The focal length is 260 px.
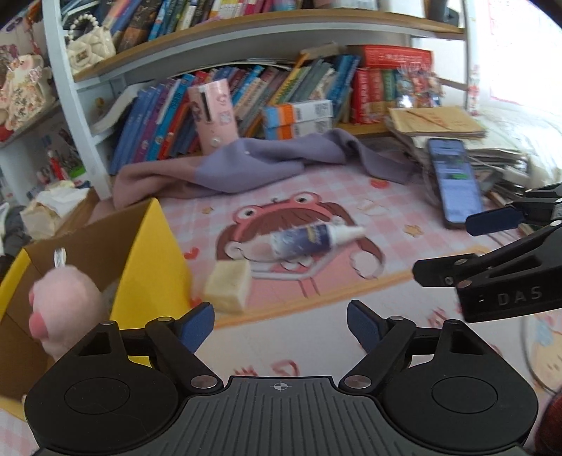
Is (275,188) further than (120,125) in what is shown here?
No

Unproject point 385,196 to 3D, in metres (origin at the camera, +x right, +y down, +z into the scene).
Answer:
(0.165, -0.074, 0.395)

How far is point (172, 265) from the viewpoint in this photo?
252 millimetres

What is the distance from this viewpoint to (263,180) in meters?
0.455

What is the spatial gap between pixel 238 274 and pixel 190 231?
0.165m

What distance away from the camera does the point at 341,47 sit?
532 millimetres

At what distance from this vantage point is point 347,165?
493mm

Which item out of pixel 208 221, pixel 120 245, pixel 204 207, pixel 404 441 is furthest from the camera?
pixel 204 207

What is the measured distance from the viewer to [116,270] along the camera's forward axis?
27.5cm

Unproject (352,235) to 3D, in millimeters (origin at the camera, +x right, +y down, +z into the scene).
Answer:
(86, -8, 316)

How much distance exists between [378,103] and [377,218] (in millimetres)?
422

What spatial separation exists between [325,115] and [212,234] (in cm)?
35.2

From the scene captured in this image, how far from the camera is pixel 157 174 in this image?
443 millimetres

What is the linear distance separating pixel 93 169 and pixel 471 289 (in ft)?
2.153

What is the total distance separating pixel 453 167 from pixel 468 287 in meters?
0.326

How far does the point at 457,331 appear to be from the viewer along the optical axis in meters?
0.076

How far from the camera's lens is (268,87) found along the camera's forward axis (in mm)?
510

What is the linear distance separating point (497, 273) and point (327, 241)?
0.713 ft

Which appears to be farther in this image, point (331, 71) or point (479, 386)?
point (331, 71)

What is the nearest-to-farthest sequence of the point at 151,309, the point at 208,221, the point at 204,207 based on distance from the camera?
the point at 151,309 < the point at 208,221 < the point at 204,207

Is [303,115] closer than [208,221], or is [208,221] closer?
[208,221]

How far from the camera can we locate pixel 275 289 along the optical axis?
0.285m

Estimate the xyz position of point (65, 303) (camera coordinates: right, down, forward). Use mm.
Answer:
(-159, 45, 139)
